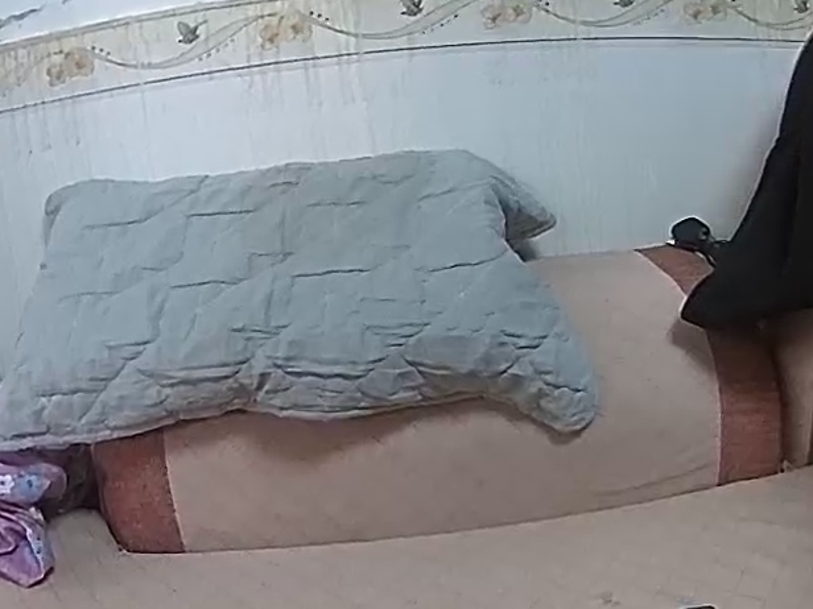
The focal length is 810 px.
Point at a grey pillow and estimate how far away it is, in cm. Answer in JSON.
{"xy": [314, 291], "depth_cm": 82.8}
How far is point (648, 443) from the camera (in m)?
0.84
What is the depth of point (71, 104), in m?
1.05
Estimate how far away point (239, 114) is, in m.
1.05
